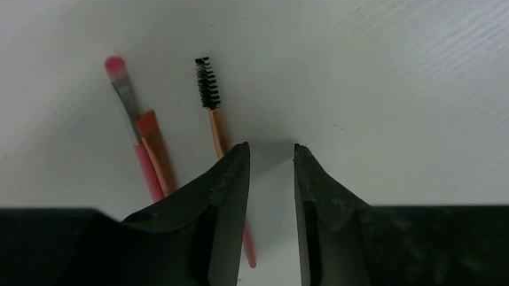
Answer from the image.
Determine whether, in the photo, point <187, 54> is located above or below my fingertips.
Point <187, 54> appears above the fingertips in the photo.
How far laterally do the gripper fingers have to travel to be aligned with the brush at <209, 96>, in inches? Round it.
Left: 1 inch.
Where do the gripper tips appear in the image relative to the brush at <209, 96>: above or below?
In the image, the gripper tips are below the brush at <209, 96>.
